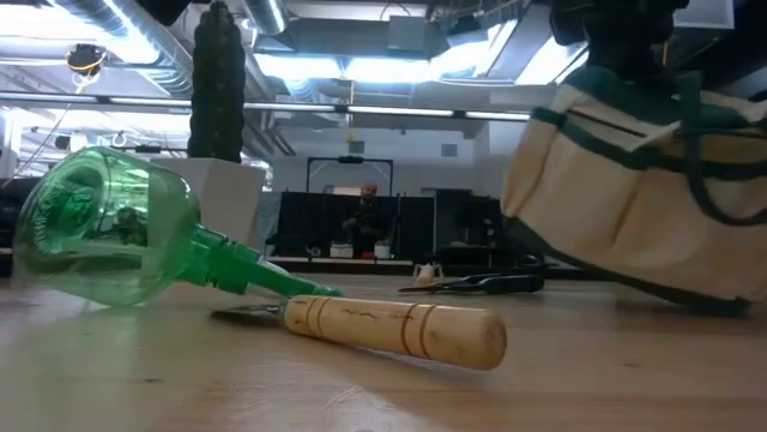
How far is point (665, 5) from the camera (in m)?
0.343
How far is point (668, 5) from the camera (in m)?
0.346
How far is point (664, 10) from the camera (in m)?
0.345
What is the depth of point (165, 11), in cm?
39.6
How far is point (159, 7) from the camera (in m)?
0.396
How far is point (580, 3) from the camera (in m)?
0.391
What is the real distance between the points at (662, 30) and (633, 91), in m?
0.076
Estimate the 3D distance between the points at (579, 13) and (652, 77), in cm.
10.3
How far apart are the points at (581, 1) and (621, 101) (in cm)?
12.3
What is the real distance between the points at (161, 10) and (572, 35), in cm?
43.2
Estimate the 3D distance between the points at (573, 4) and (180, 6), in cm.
39.8
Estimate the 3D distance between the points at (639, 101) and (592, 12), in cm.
11.1
